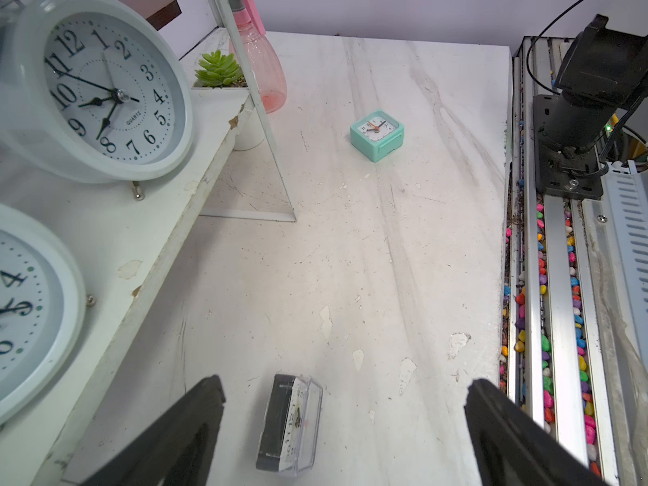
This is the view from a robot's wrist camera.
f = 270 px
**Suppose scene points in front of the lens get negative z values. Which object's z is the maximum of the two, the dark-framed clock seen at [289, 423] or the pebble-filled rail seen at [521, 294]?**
the dark-framed clock

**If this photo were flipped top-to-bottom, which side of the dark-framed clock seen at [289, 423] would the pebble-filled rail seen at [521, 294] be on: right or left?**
right

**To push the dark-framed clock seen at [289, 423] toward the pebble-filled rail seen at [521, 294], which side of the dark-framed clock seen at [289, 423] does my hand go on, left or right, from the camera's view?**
left

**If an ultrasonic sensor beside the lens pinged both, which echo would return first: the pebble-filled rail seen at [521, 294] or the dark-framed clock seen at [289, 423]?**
the dark-framed clock

